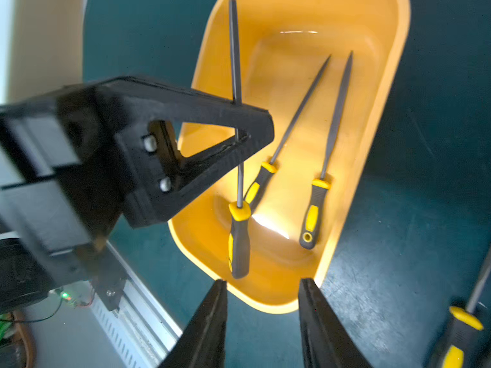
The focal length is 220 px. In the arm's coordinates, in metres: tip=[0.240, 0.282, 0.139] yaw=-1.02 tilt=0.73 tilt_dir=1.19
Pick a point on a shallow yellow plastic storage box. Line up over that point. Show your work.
Shallow yellow plastic storage box: at (302, 22)
Where the gripper would land: (315, 244)
Error right in the image: about -0.008 m
Error up in the image: about 0.211 m
Image right, in the arm's axes = (cos(yaw), sin(yaw)) = (cos(-1.02), sin(-1.02)) = (0.523, -0.852)
Image up, in the arm's axes = (-sin(yaw), cos(yaw)) = (0.852, 0.523)
Move = error right * image right + error up * image up = -0.008 * (0.523, -0.852) + 0.211 * (0.852, 0.523) = (0.176, 0.117) m
Target = tip + move = (0.240, 0.282) + (0.176, 0.117) = (0.416, 0.399) m
Length of the move = sqrt(0.176^2 + 0.117^2) = 0.211 m
Lined up before moving (within 0.02 m)? 0.211 >= 0.02, so no
